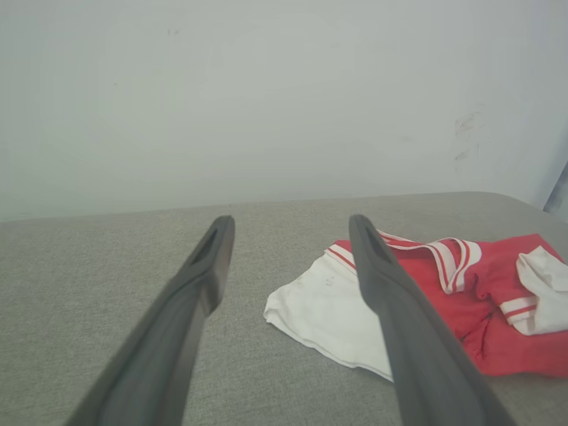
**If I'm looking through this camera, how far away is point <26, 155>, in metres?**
0.531 metres

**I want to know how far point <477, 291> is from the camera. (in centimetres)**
24.9 centimetres

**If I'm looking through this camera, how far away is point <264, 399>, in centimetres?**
20.6 centimetres

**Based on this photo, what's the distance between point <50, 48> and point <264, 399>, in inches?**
23.6 inches

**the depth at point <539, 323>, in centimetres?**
21.7 centimetres

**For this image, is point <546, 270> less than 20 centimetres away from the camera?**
no

